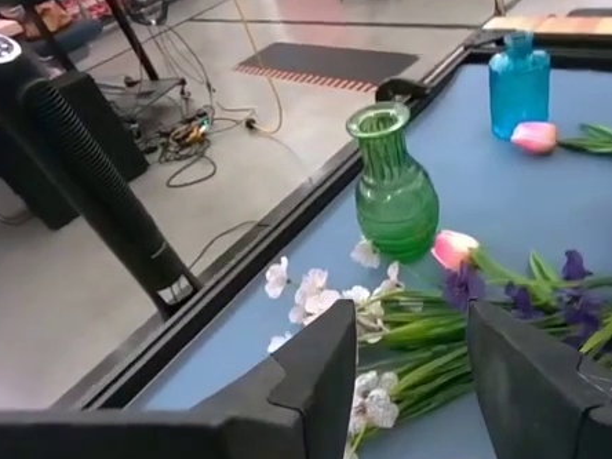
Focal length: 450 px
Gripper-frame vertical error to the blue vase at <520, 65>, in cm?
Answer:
You'd move 6.8 cm up.
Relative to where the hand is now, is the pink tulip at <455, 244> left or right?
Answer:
Right, judging by the image.
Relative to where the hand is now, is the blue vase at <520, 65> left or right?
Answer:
Right, judging by the image.
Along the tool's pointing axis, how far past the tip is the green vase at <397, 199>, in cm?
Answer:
That'd be 25.7 cm.
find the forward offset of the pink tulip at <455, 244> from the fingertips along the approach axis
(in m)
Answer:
That'd be 0.248 m.
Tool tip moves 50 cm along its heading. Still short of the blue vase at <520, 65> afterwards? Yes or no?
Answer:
No.
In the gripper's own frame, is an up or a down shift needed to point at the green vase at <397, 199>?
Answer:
Move down.
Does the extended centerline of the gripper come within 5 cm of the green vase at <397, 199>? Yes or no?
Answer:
Yes.
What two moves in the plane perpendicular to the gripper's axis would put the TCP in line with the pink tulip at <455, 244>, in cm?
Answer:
Move 5.8 cm right and 7.4 cm down.
